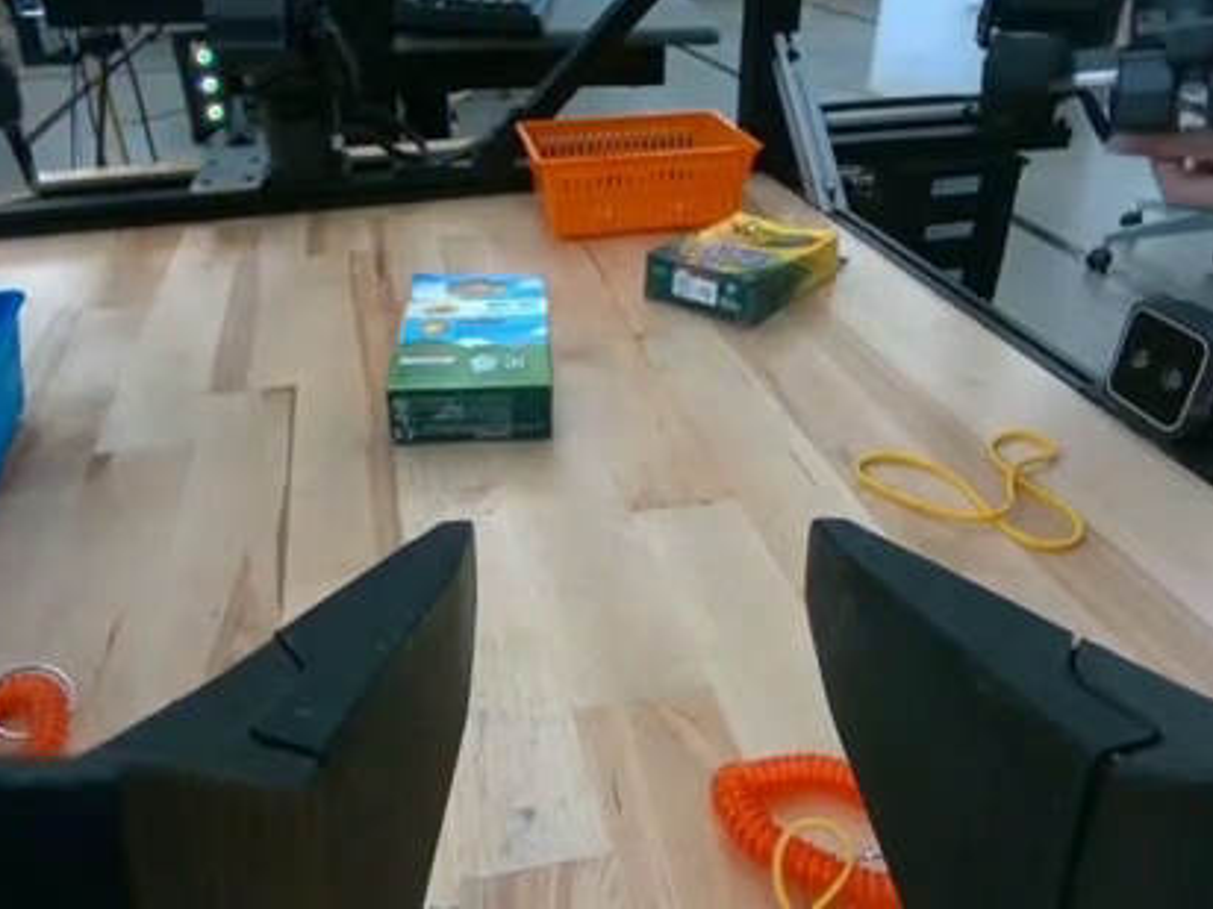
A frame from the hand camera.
Prompt: Tell me how wide the orange tray is. In cm, please.
Response: roughly 14.9 centimeters

Prompt: Could you estimate how far the orange tray is from the camera, in cm?
Response: roughly 63.9 centimeters

